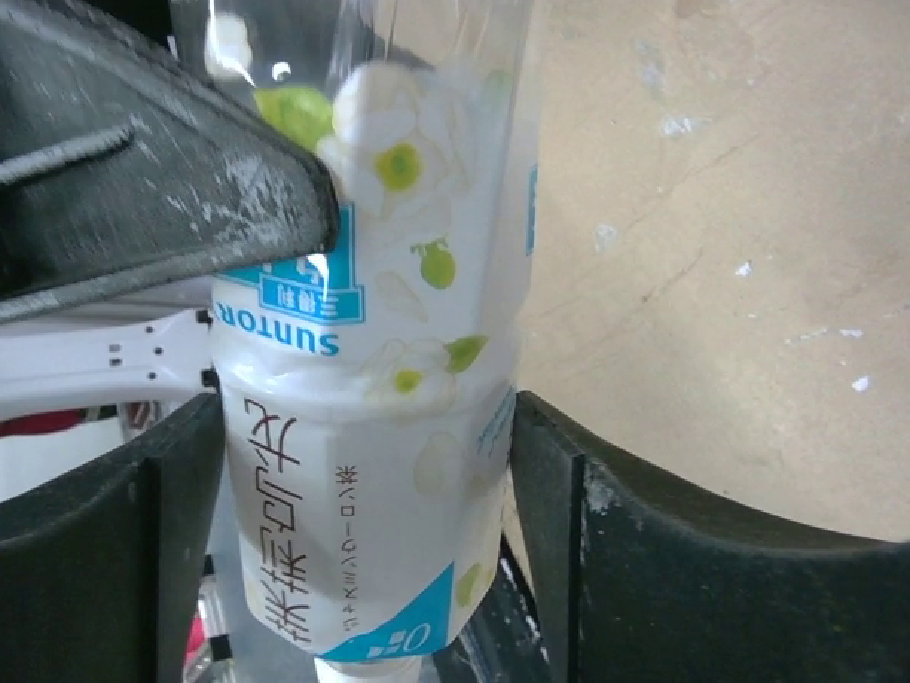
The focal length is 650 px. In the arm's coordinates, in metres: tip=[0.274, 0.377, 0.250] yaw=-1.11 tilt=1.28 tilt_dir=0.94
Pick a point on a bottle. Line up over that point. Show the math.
Bottle: at (375, 57)
Going straight down, the gripper lands at: (825, 404)
Gap right in the image ≈ 0.064 m (measured in the arm's xy plane; from this camera angle, the point appears left of the landing spot)
Gap up in the image ≈ 0.042 m
Image right, in the arm's axes = (cos(yaw), sin(yaw)) = (cos(-1.11), sin(-1.11)) = (0.445, -0.896)
Image up, in the arm's axes = (-sin(yaw), cos(yaw)) = (0.896, 0.445)
Move = gap right × image right + gap up × image up = 0.064 × (0.445, -0.896) + 0.042 × (0.896, 0.445) = (0.066, -0.039) m
Target = tip + move = (0.274, 0.377) + (0.066, -0.039) = (0.340, 0.338) m
Distance to move = √(0.066² + (-0.039)²) = 0.077 m
Already lined up (within 0.02 m)? 0.077 ≥ 0.02, so no
